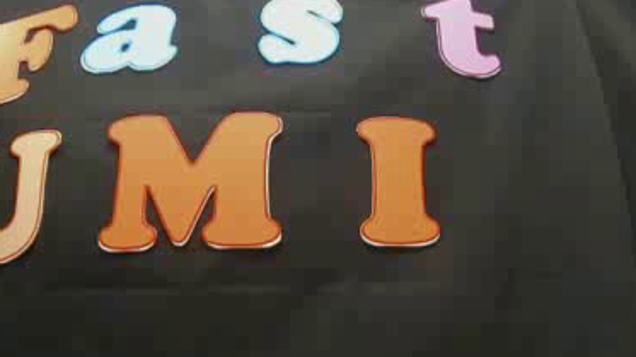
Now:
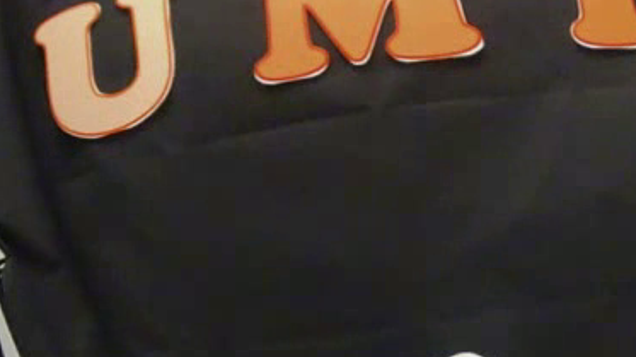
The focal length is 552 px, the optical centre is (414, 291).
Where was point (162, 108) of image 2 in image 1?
[26, 253]
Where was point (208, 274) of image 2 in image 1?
out of view
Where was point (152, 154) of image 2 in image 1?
[12, 292]
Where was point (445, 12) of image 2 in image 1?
[255, 206]
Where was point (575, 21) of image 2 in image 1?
[366, 220]
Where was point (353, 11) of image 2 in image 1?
[183, 196]
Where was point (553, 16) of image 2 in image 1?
[351, 210]
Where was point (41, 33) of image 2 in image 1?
out of view
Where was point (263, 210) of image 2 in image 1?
[89, 354]
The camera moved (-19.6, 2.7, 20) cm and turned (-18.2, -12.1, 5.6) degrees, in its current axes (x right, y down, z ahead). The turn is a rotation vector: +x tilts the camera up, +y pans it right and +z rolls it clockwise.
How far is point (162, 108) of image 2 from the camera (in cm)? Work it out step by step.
In image 1: (26, 253)
Lens distortion: too large to triangulate
Estimated depth ≈ 91.0 cm
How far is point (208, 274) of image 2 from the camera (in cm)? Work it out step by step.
In image 1: out of view, so can't triangulate
Estimated depth ≈ 102.2 cm
